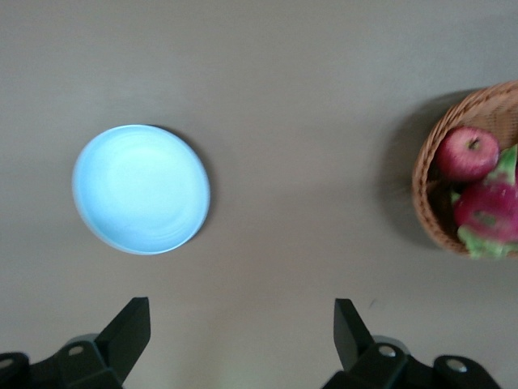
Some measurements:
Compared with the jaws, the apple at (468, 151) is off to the right.
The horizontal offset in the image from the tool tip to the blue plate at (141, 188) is 17.7 cm to the left.
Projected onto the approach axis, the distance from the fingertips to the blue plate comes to 32.7 cm.
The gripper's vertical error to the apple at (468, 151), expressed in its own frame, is 10.0 cm up.
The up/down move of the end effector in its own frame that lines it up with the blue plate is 4.9 cm up.
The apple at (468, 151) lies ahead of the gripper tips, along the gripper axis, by 23.7 cm.
